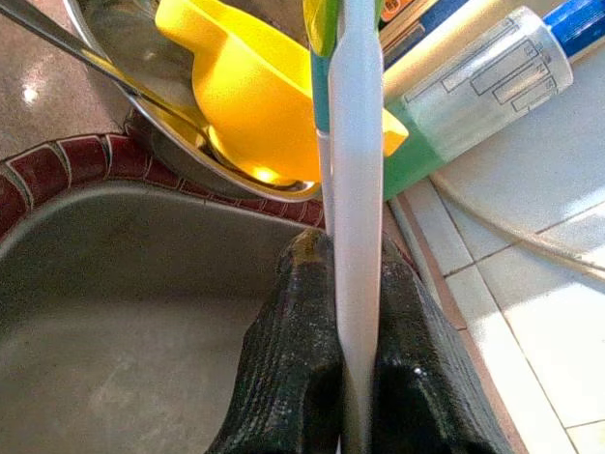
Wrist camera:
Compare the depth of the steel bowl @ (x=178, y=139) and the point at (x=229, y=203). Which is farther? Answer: point at (x=229, y=203)
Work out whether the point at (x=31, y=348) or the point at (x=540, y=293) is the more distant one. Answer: point at (x=540, y=293)
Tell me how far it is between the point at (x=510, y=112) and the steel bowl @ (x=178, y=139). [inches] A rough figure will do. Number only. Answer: 9
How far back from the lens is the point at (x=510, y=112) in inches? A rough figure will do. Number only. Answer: 10
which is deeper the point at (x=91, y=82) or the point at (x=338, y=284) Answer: point at (x=91, y=82)
